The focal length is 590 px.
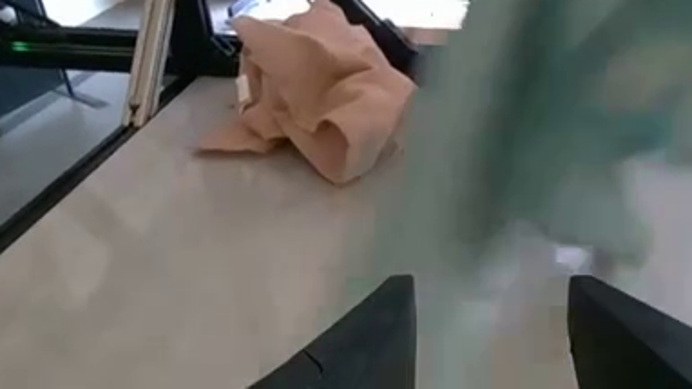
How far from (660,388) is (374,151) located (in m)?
0.377

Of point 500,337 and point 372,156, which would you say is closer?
point 500,337

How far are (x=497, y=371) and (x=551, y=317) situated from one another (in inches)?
1.98

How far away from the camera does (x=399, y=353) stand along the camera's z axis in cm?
8.1

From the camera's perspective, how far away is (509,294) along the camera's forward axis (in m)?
0.329

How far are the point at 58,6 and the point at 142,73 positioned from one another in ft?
8.797

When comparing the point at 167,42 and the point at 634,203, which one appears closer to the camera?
the point at 634,203

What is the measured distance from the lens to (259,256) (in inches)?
14.83

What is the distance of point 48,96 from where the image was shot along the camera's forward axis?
2498mm

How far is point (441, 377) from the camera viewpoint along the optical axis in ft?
0.944

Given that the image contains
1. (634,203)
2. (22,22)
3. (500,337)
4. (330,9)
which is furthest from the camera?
(22,22)

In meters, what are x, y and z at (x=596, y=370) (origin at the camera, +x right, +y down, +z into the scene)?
(0.039, 0.027, 0.085)

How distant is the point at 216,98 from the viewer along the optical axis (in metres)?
0.567

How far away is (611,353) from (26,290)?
1.195 feet

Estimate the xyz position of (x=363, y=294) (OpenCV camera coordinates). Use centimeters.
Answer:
(1.1, 5.8, 34.1)

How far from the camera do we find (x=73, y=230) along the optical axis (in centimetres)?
41.3

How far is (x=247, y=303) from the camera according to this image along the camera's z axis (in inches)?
13.56

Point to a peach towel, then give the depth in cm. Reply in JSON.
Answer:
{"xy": [314, 87], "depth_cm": 46.3}
